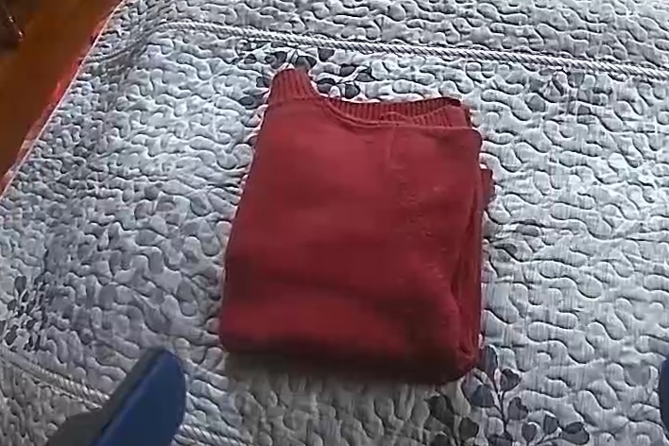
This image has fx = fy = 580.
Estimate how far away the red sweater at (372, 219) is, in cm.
55.9
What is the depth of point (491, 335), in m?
0.521
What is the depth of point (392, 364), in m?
0.485
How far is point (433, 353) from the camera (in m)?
0.477
